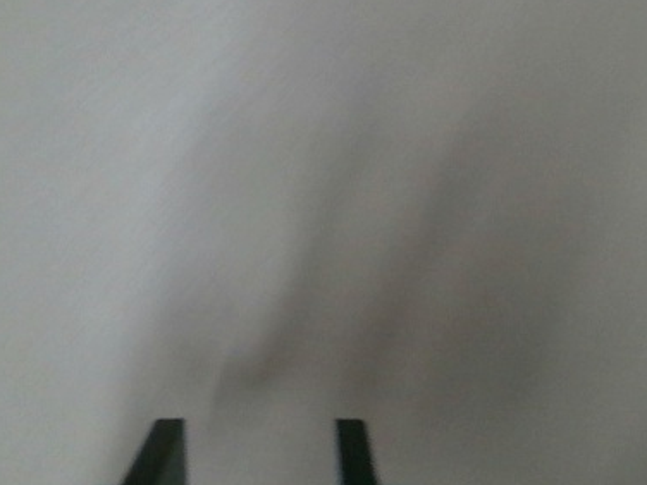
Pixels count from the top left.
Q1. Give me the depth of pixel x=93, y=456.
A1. around 19.9 centimetres

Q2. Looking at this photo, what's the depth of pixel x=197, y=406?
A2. around 20.0 centimetres

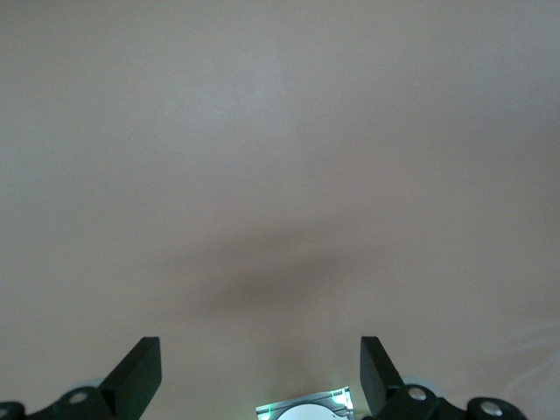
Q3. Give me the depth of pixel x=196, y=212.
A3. around 59.7 centimetres

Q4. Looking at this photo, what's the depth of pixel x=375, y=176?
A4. around 60.8 centimetres

